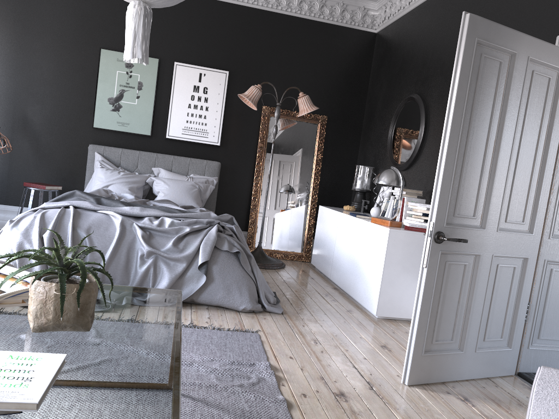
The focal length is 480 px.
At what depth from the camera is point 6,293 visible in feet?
6.11

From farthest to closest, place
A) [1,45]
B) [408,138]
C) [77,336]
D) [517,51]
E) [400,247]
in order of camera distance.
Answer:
[1,45]
[408,138]
[400,247]
[517,51]
[77,336]

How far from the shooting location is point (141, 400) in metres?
1.37

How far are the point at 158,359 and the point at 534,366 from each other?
10.4ft

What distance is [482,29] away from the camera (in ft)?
9.79

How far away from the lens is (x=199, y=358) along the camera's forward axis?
10.2 ft

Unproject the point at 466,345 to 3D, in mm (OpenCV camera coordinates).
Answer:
(1288, 871, 3333)

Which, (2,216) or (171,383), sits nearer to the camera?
(171,383)

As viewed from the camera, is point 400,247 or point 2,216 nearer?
point 400,247

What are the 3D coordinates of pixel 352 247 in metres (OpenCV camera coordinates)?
(0.81, 0.32, 5.37)

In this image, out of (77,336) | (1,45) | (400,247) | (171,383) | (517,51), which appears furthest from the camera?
(1,45)

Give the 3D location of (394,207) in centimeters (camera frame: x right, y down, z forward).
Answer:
(122, -12, 509)

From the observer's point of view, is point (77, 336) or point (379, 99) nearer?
point (77, 336)

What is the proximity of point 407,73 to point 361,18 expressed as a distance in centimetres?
161

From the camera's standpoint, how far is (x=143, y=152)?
667 cm

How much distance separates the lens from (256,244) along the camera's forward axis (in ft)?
23.2

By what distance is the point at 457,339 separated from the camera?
331 cm

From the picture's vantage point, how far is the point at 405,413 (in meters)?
2.76

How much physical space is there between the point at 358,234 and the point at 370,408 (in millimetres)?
2674

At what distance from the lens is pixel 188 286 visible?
4.23 metres

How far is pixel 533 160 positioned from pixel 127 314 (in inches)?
114

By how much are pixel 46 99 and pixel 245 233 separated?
3.27 meters

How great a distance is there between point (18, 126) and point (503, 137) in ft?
19.6
